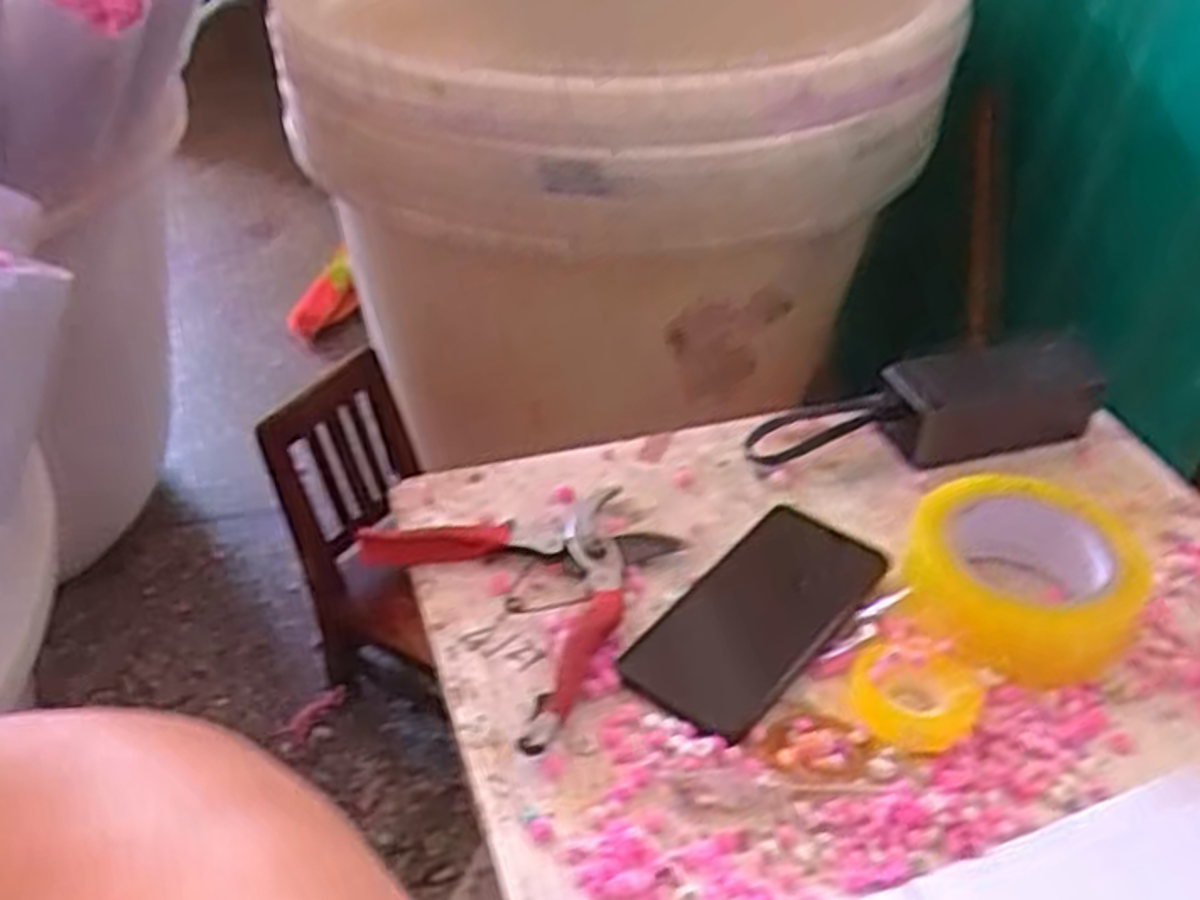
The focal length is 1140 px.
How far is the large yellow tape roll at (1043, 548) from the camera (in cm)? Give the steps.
Opposite edges: (901, 579), (1154, 579)
Actual span parallel to the image plane ≈ 13.5 cm
Apparent span = 1154 - 901 = 253 px
Distance from the camera = focal length · actual span / apparent span = 1140 · 13.5 / 253 = 60.8 cm
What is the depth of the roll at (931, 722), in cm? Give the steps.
Opposite edges: (846, 694), (984, 694)
Actual span parallel to the image plane ≈ 6.8 cm
Apparent span = 984 - 846 = 138 px
Distance from the camera = focal length · actual span / apparent span = 1140 · 6.8 / 138 = 56.2 cm
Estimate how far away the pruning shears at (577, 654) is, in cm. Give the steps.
Opposite edges: (360, 531), (543, 752)
Actual span parallel to the image plane ≈ 16.1 cm
Apparent span = √((543 - 360)² + (752 - 531)²) = 287 px
Distance from the camera = focal length · actual span / apparent span = 1140 · 16.1 / 287 = 64.0 cm
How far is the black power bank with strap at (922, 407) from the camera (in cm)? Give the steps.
Opposite edges: (742, 448), (1103, 376)
Actual span parallel to the image plane ≈ 23.3 cm
Apparent span = √((1103 - 742)² + (448 - 376)²) = 368 px
Distance from the camera = focal length · actual span / apparent span = 1140 · 23.3 / 368 = 72.2 cm
